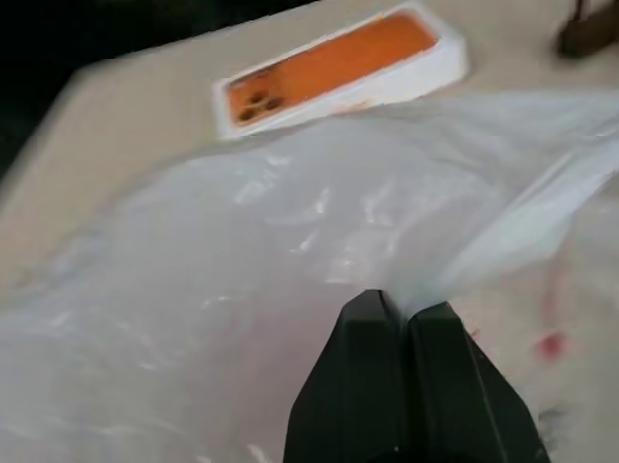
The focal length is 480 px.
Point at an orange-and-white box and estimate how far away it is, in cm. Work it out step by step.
Position in the image: (400, 54)
Edge pixels: (218, 130), (454, 32)
Span in pixels = √((454 - 218)² + (130 - 32)²) = 256 px
Real span ≈ 17.6 cm
Depth = focal length · real span / span in pixels = 480 · 17.6 / 256 = 33.0 cm
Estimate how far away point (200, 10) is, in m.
0.829
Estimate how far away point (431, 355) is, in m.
0.070
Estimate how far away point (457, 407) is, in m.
0.062
